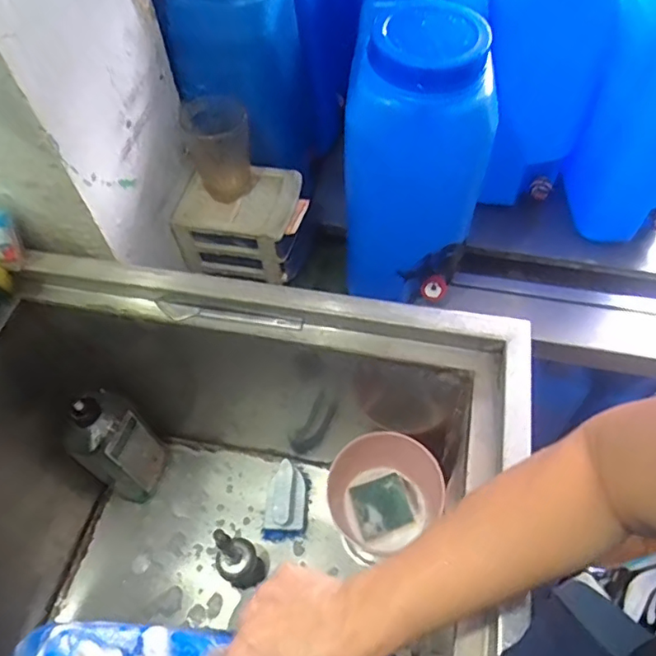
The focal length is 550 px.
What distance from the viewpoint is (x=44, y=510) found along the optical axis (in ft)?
2.819

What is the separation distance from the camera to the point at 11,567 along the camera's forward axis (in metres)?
0.821

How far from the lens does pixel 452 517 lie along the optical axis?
38.9 centimetres

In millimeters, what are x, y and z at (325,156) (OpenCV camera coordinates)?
(-4, -304, 963)

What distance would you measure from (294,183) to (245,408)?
0.412m

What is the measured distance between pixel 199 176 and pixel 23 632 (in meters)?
0.680

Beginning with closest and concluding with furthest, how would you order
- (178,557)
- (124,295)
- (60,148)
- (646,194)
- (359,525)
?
(60,148) → (124,295) → (359,525) → (178,557) → (646,194)

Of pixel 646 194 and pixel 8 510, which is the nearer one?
pixel 8 510

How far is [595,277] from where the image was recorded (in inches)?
37.88

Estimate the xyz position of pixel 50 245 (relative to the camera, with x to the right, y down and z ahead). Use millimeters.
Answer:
(-327, -99, 669)

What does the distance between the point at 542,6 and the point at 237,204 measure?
20.79 inches

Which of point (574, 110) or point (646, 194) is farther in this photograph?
point (646, 194)

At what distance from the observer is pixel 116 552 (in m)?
0.879

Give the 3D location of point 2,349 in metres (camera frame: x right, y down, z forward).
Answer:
(-0.365, 0.022, 0.648)

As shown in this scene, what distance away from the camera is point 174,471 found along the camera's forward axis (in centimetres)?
94.1

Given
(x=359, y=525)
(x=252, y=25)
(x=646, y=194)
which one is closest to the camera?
(x=252, y=25)

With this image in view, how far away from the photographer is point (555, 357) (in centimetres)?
88.5

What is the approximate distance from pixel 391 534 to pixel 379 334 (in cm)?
33.8

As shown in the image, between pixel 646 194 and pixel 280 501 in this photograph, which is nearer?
pixel 280 501

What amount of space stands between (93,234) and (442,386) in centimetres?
42.9

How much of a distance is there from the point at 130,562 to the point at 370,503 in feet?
1.237

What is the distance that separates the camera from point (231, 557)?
2.484ft

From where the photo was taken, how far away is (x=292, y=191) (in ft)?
2.733
